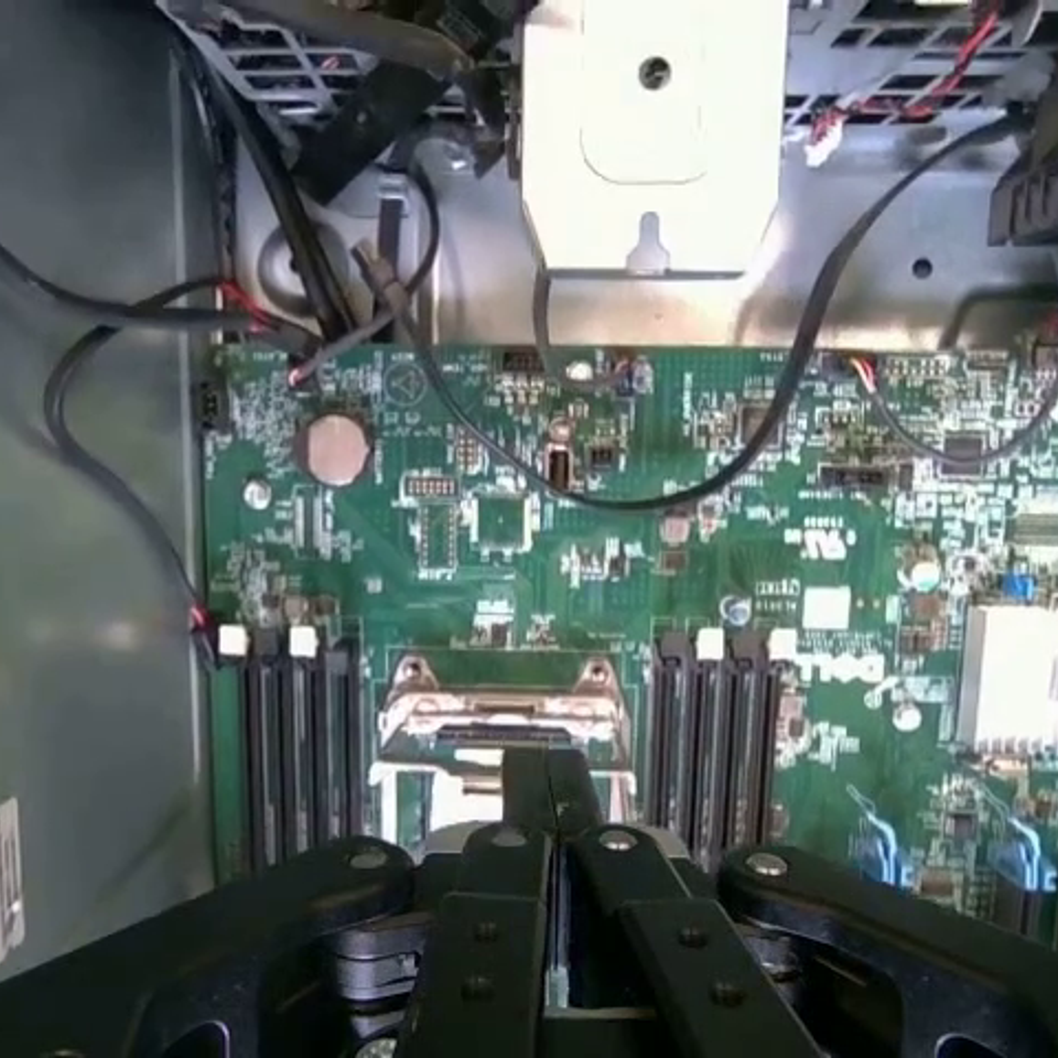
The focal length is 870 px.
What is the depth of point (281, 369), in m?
0.26
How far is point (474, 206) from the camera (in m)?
0.26
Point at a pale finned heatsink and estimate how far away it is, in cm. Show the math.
Position in the image: (1048, 673)
Endpoints: (1051, 607), (1051, 748)
Span in the image = 748 − 607 = 141 px
True span ≈ 4.2 cm
Distance from the camera = focal length × true span / span in the image = 870 × 4.2 / 141 = 25.9 cm
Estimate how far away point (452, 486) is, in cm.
25.8
